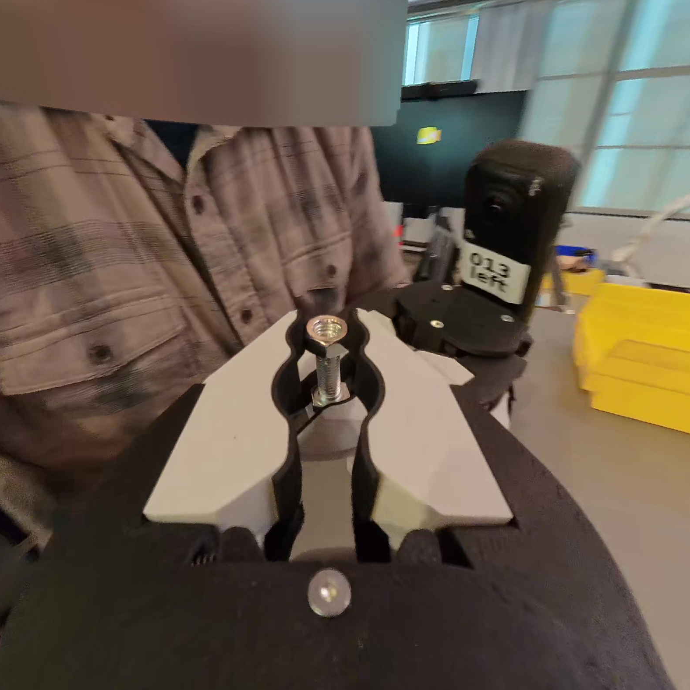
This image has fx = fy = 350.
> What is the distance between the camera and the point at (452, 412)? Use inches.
Around 3.4 inches
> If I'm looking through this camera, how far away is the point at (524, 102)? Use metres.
Around 3.110 metres
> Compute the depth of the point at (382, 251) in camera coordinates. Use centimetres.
Around 45.4 centimetres
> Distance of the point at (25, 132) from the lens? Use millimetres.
Around 189 millimetres
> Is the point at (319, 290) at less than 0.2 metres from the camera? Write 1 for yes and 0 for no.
0
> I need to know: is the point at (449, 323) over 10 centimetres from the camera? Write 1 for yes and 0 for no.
1
